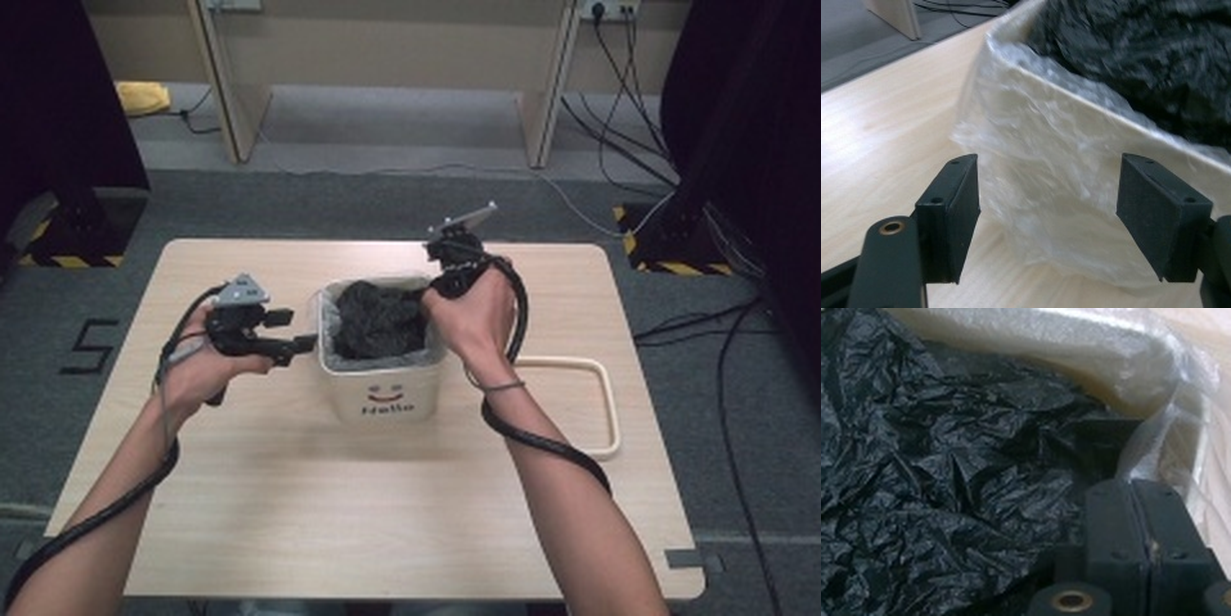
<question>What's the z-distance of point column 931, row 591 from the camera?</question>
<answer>117 mm.</answer>
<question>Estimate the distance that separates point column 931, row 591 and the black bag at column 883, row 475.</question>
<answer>30 mm.</answer>
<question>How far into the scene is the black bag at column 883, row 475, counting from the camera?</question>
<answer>124 mm.</answer>
